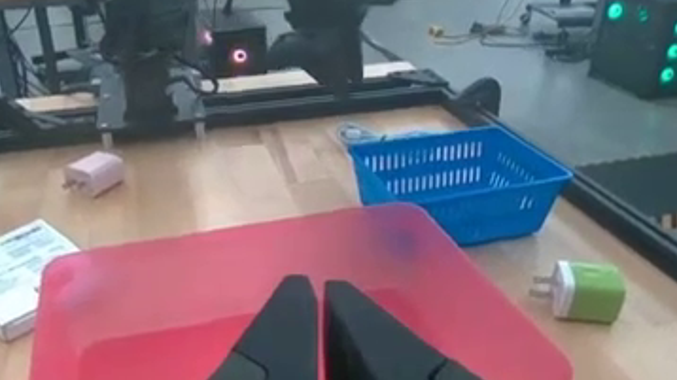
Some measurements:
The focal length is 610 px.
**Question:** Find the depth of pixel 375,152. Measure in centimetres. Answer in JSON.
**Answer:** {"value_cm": 55.9}

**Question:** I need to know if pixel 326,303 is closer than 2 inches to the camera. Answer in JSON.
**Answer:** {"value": false}

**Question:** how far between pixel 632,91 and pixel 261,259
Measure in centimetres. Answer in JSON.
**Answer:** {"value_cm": 357.0}

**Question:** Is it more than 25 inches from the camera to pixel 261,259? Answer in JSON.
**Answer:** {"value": false}

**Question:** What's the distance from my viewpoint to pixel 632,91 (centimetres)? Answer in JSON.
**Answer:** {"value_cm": 353.7}

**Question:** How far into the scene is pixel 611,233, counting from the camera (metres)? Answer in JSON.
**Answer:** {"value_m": 0.541}

